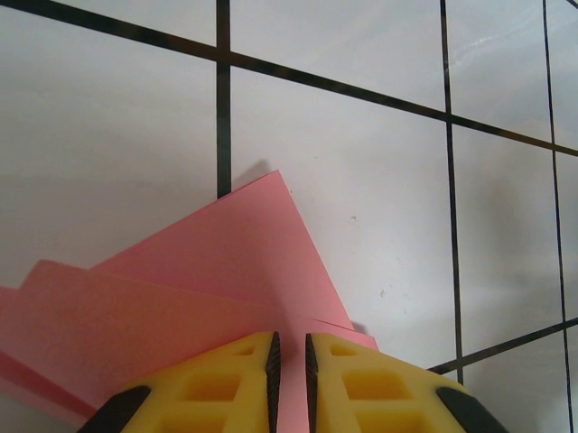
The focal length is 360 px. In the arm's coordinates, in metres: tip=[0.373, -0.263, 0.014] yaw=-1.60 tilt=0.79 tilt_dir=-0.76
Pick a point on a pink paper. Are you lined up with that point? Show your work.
Pink paper: at (93, 331)
Spot straight below the gripper: (287, 346)
Gap right in the picture: about -0.047 m
Gap up in the picture: about 0.012 m
Picture right, in the arm's axes = (cos(yaw), sin(yaw)) = (cos(-1.60), sin(-1.60)) = (-0.029, -1.000)
Picture up, in the arm's axes = (-sin(yaw), cos(yaw)) = (1.000, -0.029)
Move = gap right * picture right + gap up * picture up = -0.047 * (-0.029, -1.000) + 0.012 * (1.000, -0.029) = (0.013, 0.047) m
Goal = tip + move = (0.373, -0.263) + (0.013, 0.047) = (0.386, -0.216) m
Distance to move = sqrt(0.013^2 + 0.047^2) = 0.049 m
Lined up (within 0.02 m)? 0.049 >= 0.02, so no
